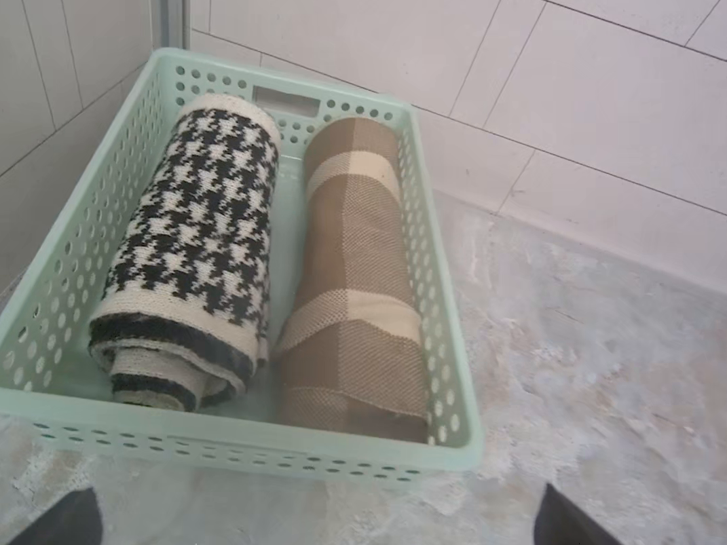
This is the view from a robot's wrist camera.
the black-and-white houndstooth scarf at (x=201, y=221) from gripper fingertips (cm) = 24
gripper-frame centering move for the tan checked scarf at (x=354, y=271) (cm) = right 2, down 7
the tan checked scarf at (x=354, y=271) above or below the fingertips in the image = above
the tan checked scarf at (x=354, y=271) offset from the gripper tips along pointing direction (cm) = 21
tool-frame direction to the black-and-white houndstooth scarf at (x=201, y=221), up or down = down
